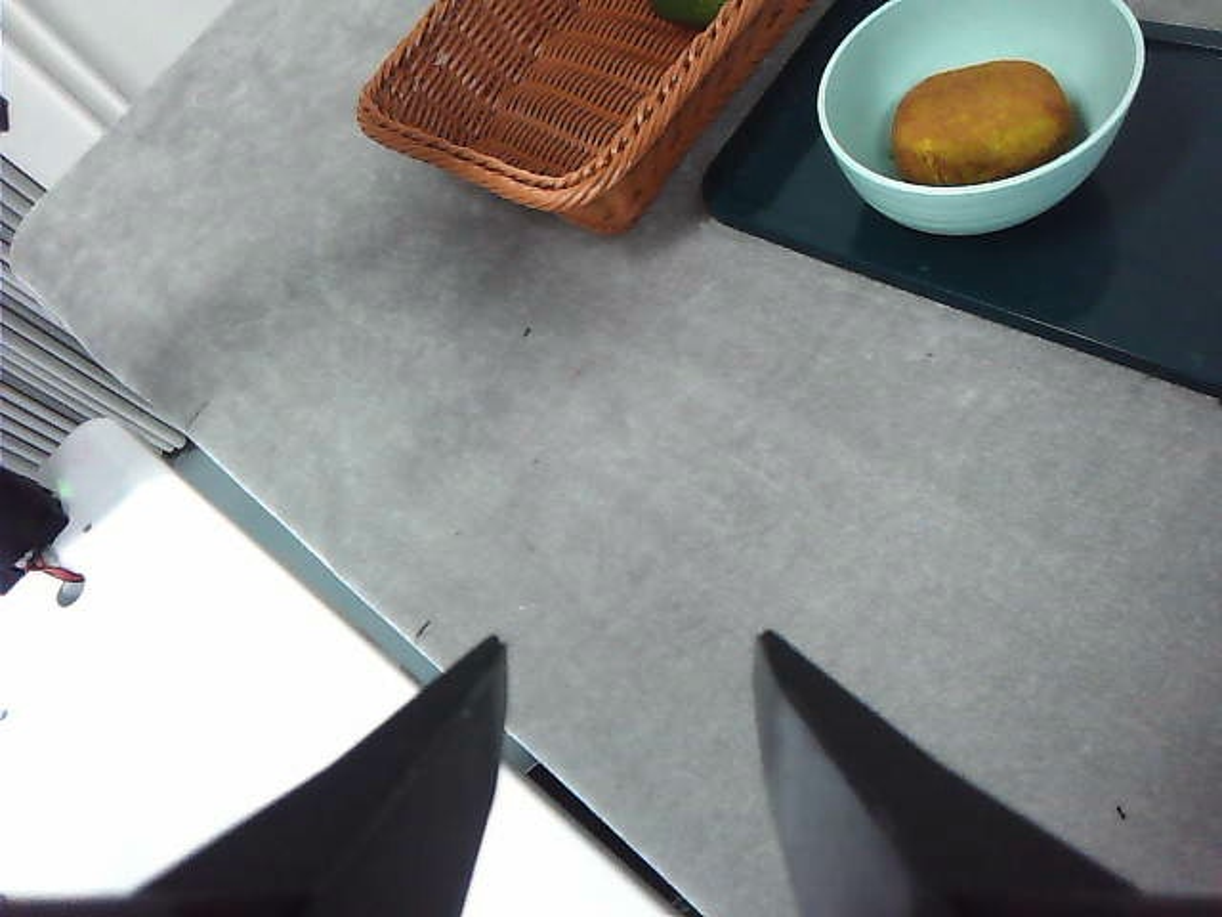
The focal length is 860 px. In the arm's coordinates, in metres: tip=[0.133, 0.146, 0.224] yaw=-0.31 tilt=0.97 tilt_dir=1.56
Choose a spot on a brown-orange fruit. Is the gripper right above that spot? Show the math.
Brown-orange fruit: at (984, 119)
Spot straight below the gripper: (866, 840)
Error right in the picture ≈ 0.088 m
Error up in the picture ≈ 0.252 m
Picture right, in the arm's axes = (cos(yaw), sin(yaw)) = (cos(-0.31), sin(-0.31)) = (0.952, -0.305)
Picture up, in the arm's axes = (-sin(yaw), cos(yaw)) = (0.305, 0.952)
Move = error right × picture right + error up × picture up = 0.088 × (0.952, -0.305) + 0.252 × (0.305, 0.952) = (0.161, 0.213) m
New position = tip + move = (0.133, 0.146) + (0.161, 0.213) = (0.294, 0.359) m
Distance to move = √(0.161² + 0.213²) = 0.267 m
Lined up (within 0.02 m)? 0.267 ≥ 0.02, so no
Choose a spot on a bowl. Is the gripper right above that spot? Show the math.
Bowl: at (877, 115)
Spot straight below the gripper: (866, 840)
Error right in the picture ≈ 0.050 m
Error up in the picture ≈ 0.292 m
Picture right, in the arm's axes = (cos(yaw), sin(yaw)) = (cos(-0.31), sin(-0.31)) = (0.952, -0.305)
Picture up, in the arm's axes = (-sin(yaw), cos(yaw)) = (0.305, 0.952)
Move = error right × picture right + error up × picture up = 0.050 × (0.952, -0.305) + 0.292 × (0.305, 0.952) = (0.137, 0.263) m
New position = tip + move = (0.133, 0.146) + (0.137, 0.263) = (0.270, 0.409) m
Distance to move = √(0.137² + 0.263²) = 0.297 m
Lined up (within 0.02 m)? 0.297 ≥ 0.02, so no
